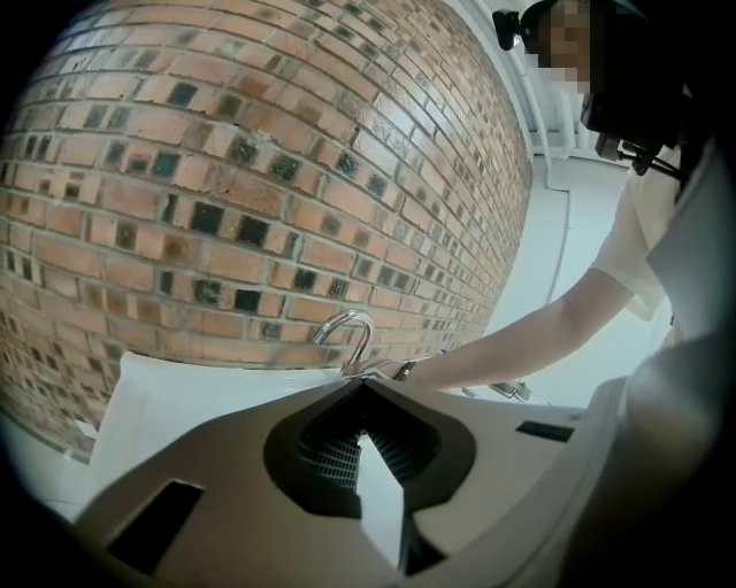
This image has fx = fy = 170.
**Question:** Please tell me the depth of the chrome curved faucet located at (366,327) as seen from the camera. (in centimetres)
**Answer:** 37.1 cm

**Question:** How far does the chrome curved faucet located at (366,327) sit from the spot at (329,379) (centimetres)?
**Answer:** 20.1 cm

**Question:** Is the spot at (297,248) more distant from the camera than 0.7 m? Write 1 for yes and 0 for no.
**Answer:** 0

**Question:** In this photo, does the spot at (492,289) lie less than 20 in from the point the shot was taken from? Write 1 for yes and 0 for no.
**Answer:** 0

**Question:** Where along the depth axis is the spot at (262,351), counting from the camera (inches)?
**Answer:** 13.3 in

